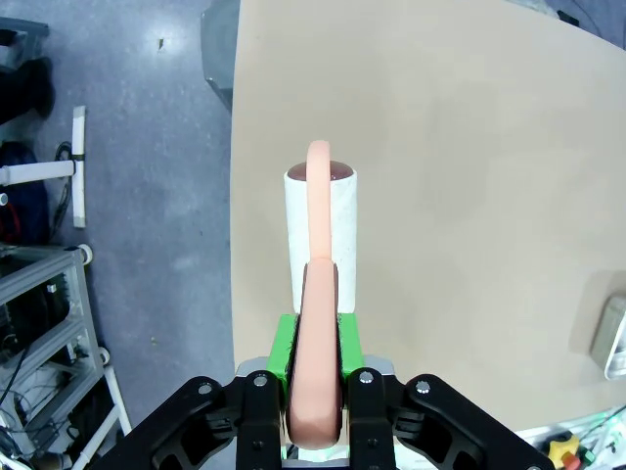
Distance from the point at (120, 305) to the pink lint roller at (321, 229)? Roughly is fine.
59 inches
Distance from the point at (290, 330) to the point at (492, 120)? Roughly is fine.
14 inches
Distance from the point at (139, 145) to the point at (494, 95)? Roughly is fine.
50 inches
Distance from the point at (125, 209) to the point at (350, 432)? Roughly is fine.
57 inches
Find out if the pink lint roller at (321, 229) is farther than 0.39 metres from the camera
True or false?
False
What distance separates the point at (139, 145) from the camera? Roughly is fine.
49 inches
